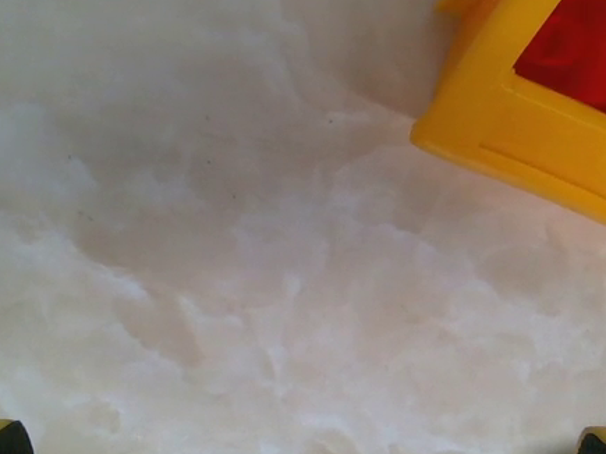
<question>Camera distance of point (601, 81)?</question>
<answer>~17.0 cm.</answer>
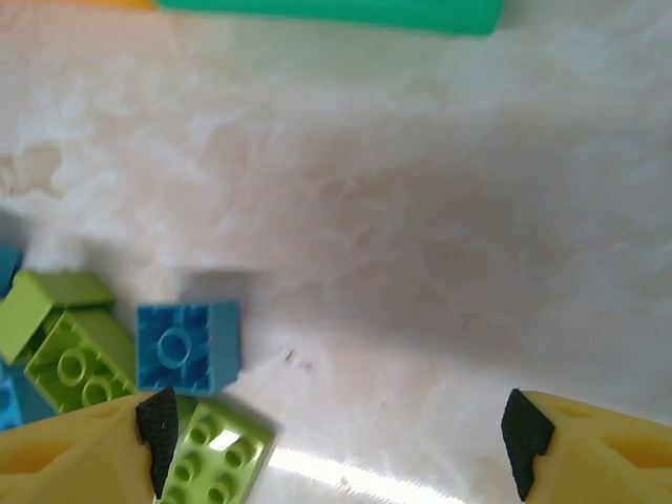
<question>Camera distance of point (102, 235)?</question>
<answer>~18.7 cm.</answer>
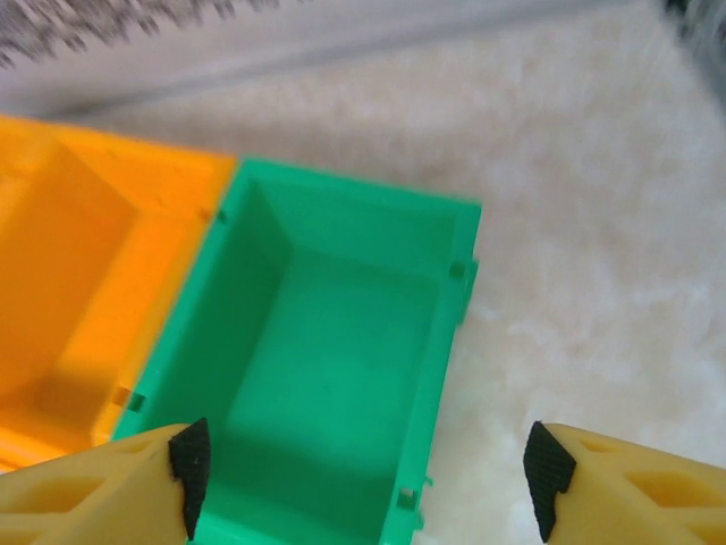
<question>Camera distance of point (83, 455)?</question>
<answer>~7.5 cm.</answer>
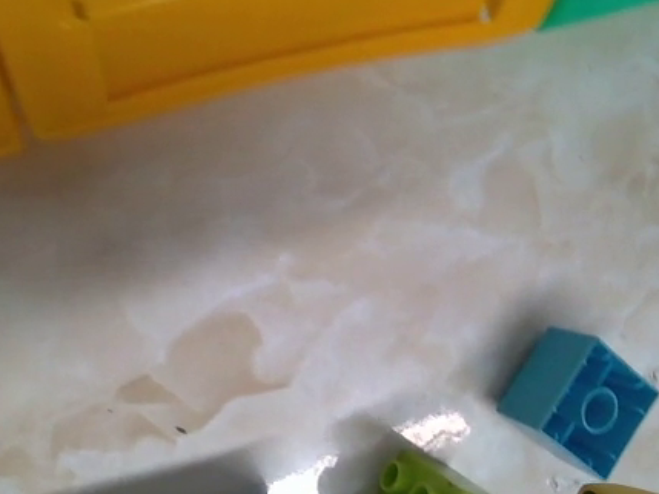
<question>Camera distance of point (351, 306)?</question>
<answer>~17.3 cm.</answer>
